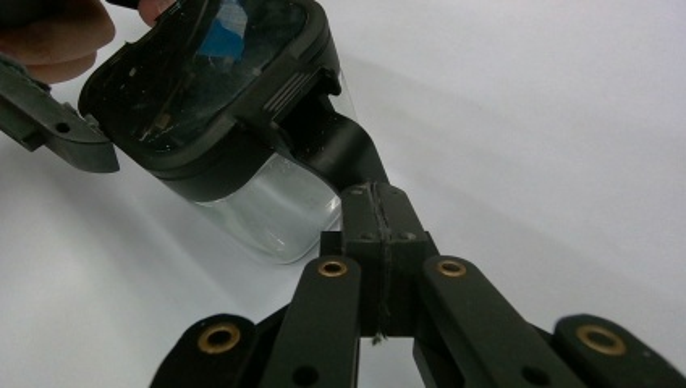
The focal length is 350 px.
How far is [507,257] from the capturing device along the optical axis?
141 millimetres

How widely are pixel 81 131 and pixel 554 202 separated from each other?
17.7 cm

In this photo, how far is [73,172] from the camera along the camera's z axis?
23.8 cm

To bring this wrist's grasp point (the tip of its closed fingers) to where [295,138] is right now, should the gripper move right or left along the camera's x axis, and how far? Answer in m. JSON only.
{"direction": "left", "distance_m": 0.022}

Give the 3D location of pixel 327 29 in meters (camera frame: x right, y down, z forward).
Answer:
(-0.004, -0.049, 0.105)

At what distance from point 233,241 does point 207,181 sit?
0.283ft

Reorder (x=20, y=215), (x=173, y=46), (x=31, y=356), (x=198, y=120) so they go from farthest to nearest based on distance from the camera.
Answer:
(x=20, y=215)
(x=31, y=356)
(x=173, y=46)
(x=198, y=120)

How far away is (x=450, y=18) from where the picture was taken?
22.0 cm

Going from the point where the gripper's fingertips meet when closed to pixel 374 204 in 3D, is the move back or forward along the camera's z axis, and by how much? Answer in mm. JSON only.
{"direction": "back", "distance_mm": 22}

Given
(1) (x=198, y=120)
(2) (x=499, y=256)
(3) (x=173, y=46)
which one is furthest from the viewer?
(2) (x=499, y=256)

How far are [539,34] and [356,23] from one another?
11.4 cm

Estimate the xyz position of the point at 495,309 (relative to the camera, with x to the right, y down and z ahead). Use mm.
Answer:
(26, 20, 59)

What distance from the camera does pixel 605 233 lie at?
137mm

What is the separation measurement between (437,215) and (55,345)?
0.643 feet

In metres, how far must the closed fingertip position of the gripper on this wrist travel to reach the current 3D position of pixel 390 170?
0.07

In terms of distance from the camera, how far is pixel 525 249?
0.14m

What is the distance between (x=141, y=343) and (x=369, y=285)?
14.0 cm

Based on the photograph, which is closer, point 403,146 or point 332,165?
point 332,165

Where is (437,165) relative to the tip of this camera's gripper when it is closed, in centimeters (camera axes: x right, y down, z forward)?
(3.7, -2.0, 5.8)

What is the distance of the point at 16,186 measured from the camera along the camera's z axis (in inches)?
9.65

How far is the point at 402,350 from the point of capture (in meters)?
0.13

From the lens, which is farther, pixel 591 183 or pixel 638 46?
pixel 638 46

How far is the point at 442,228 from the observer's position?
154 millimetres

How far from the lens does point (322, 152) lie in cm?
9.7

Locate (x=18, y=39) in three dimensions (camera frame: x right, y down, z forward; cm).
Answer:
(-12.9, -6.1, 14.0)

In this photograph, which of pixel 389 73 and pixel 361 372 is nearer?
pixel 361 372

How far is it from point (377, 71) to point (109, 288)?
0.19m
